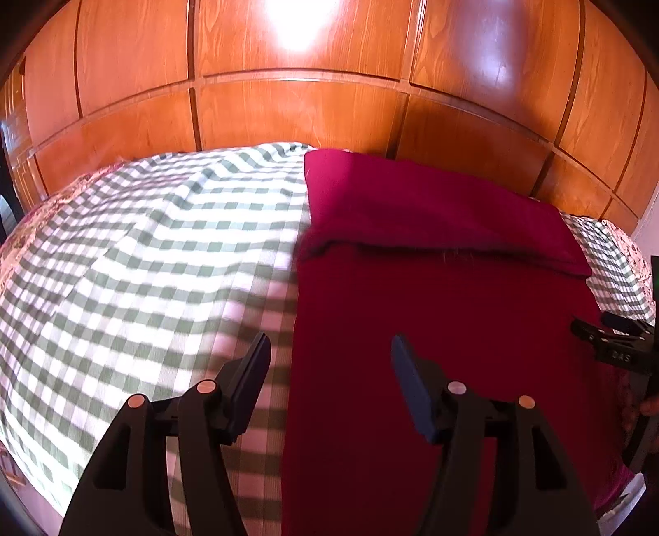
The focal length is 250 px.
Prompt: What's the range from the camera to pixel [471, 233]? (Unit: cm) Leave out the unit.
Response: 21.9

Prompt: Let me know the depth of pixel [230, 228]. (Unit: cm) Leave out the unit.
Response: 23.4

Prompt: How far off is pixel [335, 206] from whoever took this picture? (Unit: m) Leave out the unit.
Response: 0.234

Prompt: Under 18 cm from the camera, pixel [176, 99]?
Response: no

